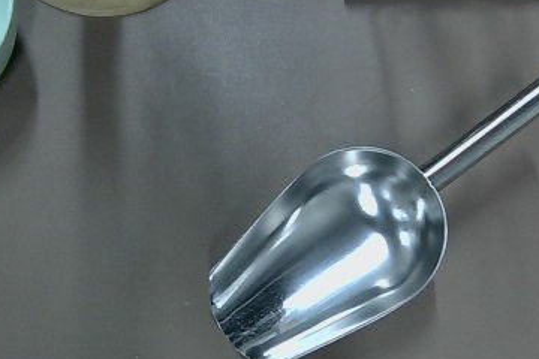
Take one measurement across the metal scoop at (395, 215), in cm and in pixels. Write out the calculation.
Physical span ≈ 8.8 cm
Edges: (333, 153), (440, 260)
Span in the image = √((440 - 333)² + (260 - 153)²) = 151 px
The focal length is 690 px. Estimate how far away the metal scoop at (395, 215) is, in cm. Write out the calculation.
Depth = focal length × physical span / span in the image = 690 × 8.8 / 151 = 40.2 cm
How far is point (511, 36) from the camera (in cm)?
47.1
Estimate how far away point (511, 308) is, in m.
0.433
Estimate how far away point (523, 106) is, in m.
0.403
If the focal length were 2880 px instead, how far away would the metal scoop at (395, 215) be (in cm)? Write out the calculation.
Depth = focal length × physical span / span in the image = 2880 × 8.8 / 151 = 167.8 cm
